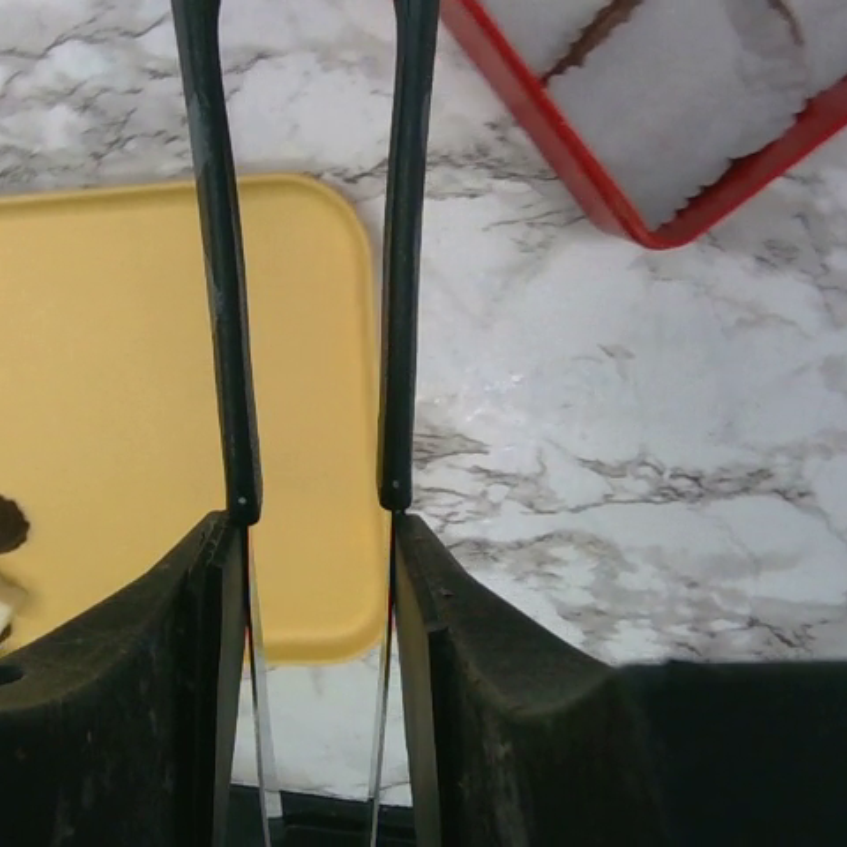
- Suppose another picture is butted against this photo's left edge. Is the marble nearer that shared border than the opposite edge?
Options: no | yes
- no
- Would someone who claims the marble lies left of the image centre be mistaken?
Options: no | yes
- yes
